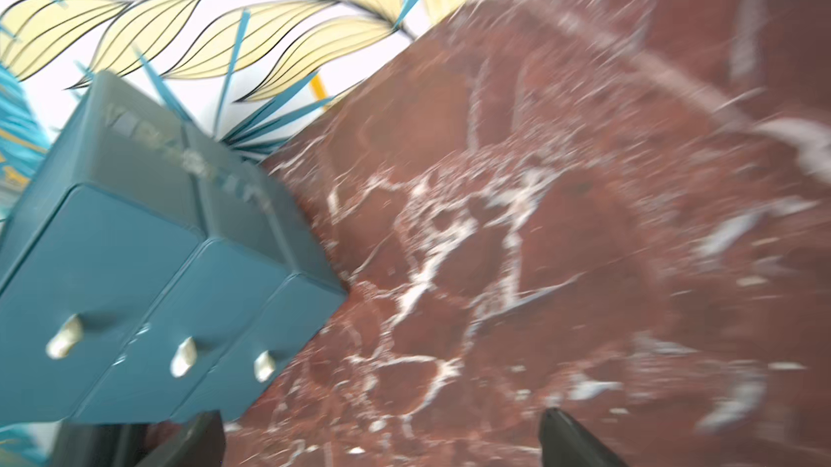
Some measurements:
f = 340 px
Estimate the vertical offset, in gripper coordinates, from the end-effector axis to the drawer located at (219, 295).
down: 6.3 cm

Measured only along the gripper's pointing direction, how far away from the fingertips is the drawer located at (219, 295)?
14.7 cm

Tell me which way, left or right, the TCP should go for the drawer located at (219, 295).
left

